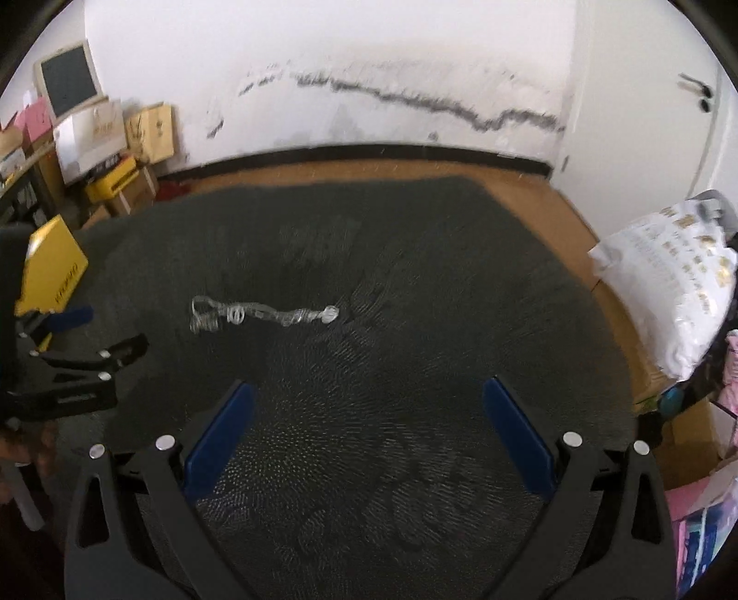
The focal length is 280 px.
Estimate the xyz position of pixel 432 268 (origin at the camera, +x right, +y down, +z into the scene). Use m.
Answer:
(0.058, -0.031, 0.262)

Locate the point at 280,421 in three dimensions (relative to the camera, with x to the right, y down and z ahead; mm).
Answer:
(-61, 80, 173)

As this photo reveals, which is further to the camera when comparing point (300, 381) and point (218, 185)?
point (218, 185)

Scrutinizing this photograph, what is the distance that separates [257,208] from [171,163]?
1.67 meters

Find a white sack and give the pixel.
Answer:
(669, 286)

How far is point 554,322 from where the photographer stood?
218 millimetres

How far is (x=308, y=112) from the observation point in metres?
1.21

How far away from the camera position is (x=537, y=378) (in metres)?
0.19

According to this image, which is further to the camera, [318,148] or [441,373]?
[318,148]

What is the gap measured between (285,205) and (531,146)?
1.61 meters

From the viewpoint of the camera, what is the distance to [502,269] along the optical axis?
0.26 m

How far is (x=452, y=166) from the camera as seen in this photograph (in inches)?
54.75

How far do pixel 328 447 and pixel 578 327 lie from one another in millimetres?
240

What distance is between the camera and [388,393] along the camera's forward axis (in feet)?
0.61

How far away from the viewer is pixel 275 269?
0.26 metres

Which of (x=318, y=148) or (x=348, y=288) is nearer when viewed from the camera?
(x=348, y=288)

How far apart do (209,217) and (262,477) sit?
333 millimetres

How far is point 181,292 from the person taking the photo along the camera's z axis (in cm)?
24.7

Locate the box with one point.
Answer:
(51, 273)
